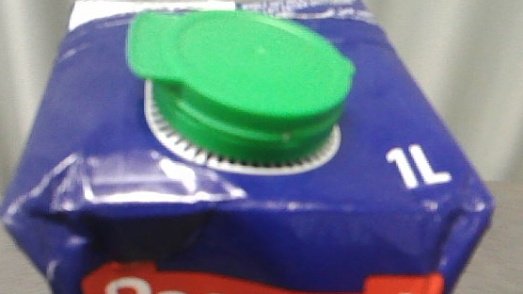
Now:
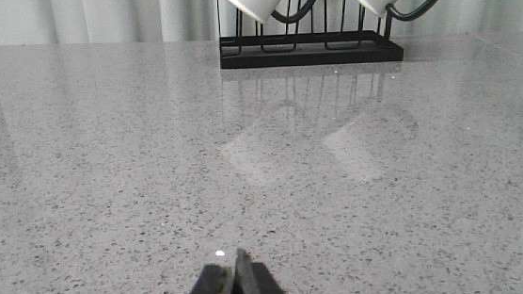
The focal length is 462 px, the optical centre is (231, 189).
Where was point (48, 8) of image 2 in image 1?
out of view
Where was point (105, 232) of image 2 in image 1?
out of view
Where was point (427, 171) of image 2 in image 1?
out of view
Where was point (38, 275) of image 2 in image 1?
out of view
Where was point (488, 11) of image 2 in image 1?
hidden
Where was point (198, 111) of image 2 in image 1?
out of view
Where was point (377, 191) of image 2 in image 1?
out of view
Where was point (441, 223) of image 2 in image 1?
out of view
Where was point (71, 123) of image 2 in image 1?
out of view
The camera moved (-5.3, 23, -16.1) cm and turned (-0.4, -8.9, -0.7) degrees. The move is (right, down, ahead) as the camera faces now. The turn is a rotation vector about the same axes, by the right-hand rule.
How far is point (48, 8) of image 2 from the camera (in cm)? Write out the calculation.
In image 1: out of view, so can't triangulate
Depth ≈ 72.8 cm
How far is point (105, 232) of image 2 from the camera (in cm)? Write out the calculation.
In image 1: out of view, so can't triangulate
Depth ≈ 26.3 cm
